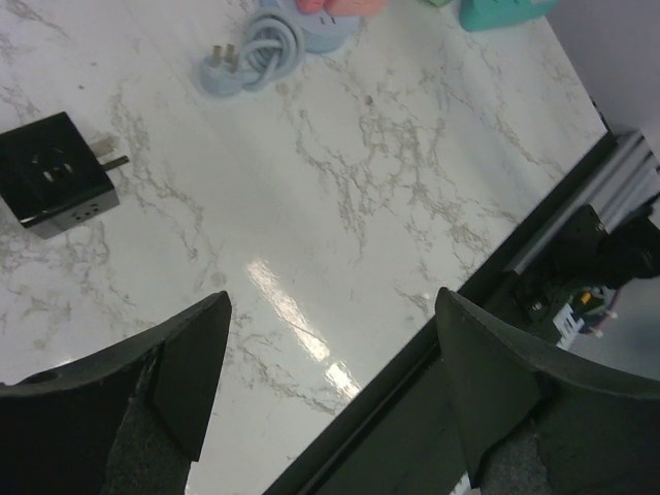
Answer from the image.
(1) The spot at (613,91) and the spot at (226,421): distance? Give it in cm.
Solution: Approximately 74 centimeters.
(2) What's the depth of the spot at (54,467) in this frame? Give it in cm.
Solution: Approximately 6 centimeters.
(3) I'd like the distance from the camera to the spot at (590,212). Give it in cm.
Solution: Approximately 56 centimeters.
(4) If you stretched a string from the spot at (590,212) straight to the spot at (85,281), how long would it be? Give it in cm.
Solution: Approximately 61 centimeters.
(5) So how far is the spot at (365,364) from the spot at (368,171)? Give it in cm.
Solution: Approximately 20 centimeters.
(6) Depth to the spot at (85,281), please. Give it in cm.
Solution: Approximately 31 centimeters.
